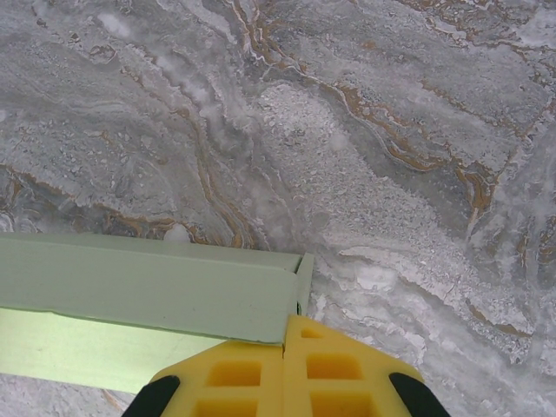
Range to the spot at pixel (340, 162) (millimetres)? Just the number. 227
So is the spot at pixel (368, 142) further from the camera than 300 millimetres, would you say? no
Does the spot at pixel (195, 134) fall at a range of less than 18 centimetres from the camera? no
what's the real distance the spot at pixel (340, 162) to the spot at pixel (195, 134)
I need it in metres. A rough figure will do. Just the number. 0.10
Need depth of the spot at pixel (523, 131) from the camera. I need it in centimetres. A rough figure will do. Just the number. 22
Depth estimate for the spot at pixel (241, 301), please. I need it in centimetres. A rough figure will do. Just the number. 9
